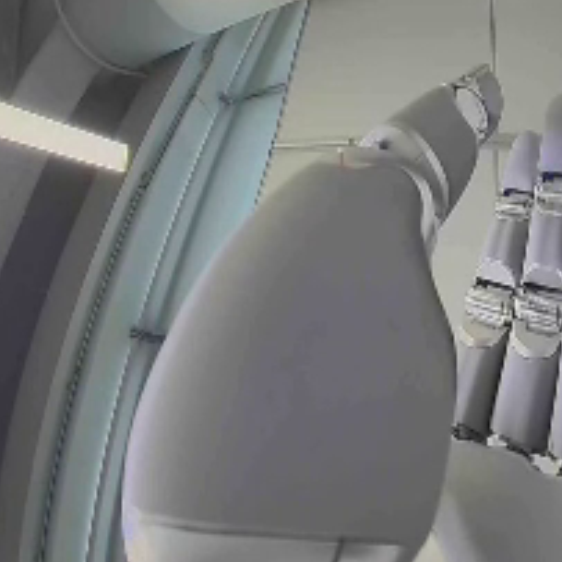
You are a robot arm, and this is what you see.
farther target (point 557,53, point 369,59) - Point 369,59.
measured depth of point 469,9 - 1.0 metres.
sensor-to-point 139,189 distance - 1.7 metres.
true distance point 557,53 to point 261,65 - 1.7 metres.
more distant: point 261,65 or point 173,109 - Point 261,65.
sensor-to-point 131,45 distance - 1.8 metres.
